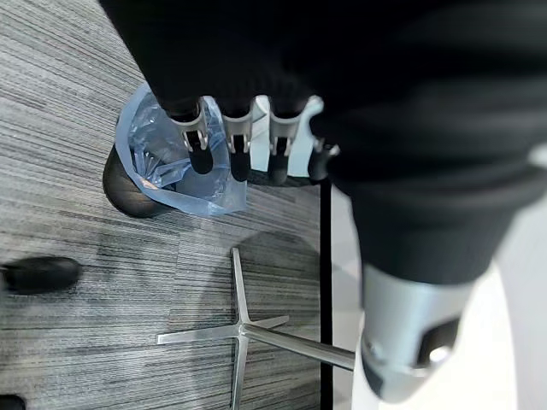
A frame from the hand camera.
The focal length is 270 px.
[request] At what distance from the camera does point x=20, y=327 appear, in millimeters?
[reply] 473
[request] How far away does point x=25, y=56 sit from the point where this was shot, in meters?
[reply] 0.504
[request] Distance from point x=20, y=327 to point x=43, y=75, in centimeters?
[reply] 47.9
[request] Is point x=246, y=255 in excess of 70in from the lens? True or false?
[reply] False.
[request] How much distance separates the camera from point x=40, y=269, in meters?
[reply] 0.475
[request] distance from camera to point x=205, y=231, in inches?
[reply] 28.3
